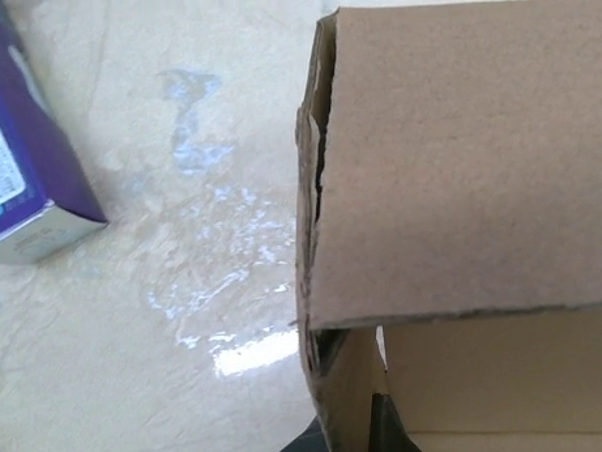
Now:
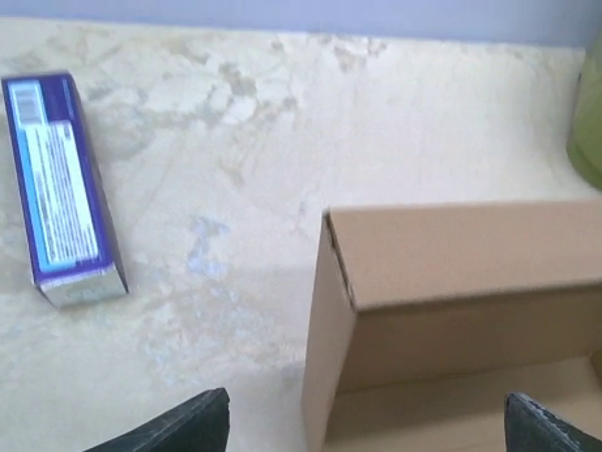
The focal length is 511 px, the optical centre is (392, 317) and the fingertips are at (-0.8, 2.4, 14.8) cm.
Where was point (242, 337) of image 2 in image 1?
[272, 258]
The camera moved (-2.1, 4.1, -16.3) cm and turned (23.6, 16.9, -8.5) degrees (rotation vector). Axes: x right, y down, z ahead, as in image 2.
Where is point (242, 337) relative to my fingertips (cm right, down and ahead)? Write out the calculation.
Same point in image 1: (272, 258)
Lens distortion: small
With the camera's turn undone = (272, 258) rotated by (-23.6, -16.9, 8.5) degrees = (82, 447)
Disparity in x = 82 - 242 = -160 px
Pixels from centre = 82 - 392 = -310 px
Depth = (focal length · move right - pixels from centre · move ahead) / disparity = (511 · (-2.1) - (-310) · (-16.3)) / (-160) = (-1073.1 - 5053) / (-160) = -6126.1 / (-160) = 38.3 cm
Right of the camera = (x - centre x) · depth / focal length = (242 - 392) · 38.3 / 511 = -11.2 cm
Down from the camera = (y - centre y) · depth / focal length = (337 - 317) · 38.3 / 511 = 1.5 cm
Offset = (right, down, depth) - fingertips = (-11.2, 1.5, 38.3) - (-0.8, 2.4, 14.8) = (-10.4, -0.9, 23.5) cm
Would closing now pinch that exact spot? no
